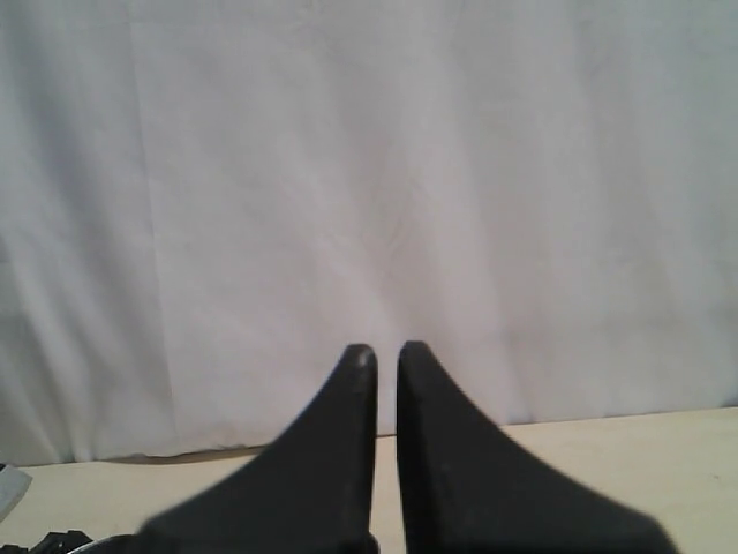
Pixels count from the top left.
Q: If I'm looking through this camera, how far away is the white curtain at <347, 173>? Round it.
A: Estimated at 0.68m.
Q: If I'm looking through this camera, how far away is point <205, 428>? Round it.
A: Estimated at 0.74m.
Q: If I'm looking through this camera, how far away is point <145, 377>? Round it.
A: Estimated at 0.75m.
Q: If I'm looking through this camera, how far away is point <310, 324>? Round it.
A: Estimated at 0.71m.
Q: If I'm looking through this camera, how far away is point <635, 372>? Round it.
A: Estimated at 0.69m.
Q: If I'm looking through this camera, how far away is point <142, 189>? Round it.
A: Estimated at 0.72m.
